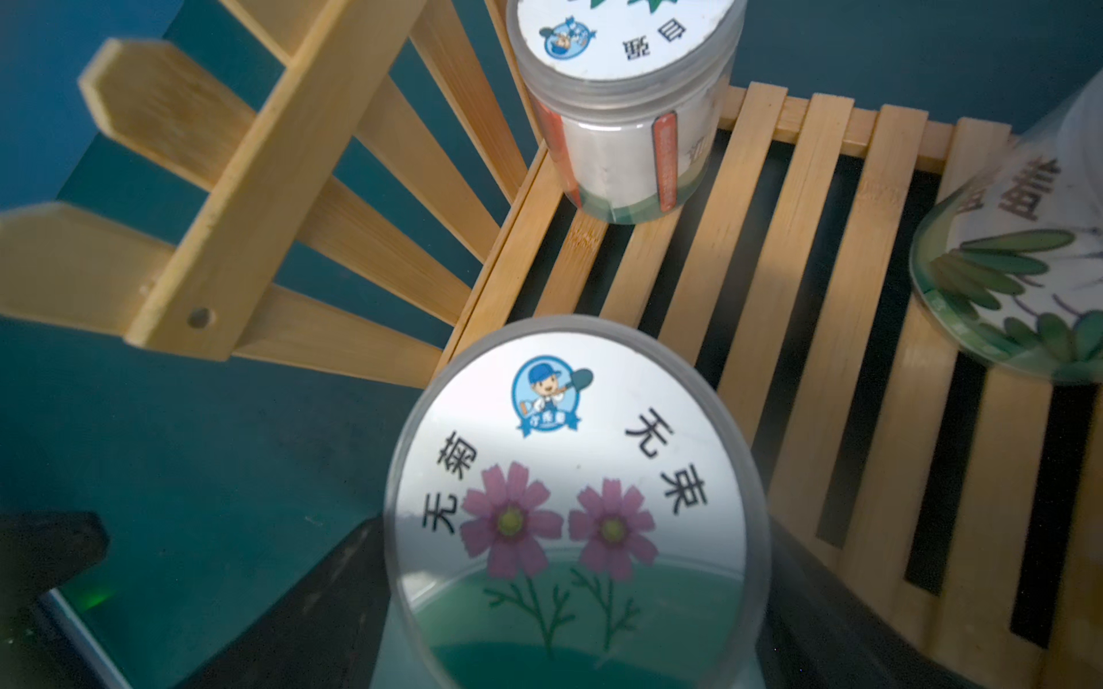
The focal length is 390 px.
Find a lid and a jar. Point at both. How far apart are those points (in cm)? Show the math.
Lid: pixel (579, 539), depth ≈ 7.8 cm
Jar: pixel (626, 65), depth ≈ 12.5 cm
Gap in the image plane ≈ 12.0 cm
Depth gap = 12.5 - 7.8 = 4.7 cm
Straight-line distance = √(gap in the image plane² + depth gap²) = √(12.0² + 4.7²) = 12.9 cm
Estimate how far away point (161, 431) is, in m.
0.263
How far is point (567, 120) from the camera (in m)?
0.144
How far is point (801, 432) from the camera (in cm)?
16.6
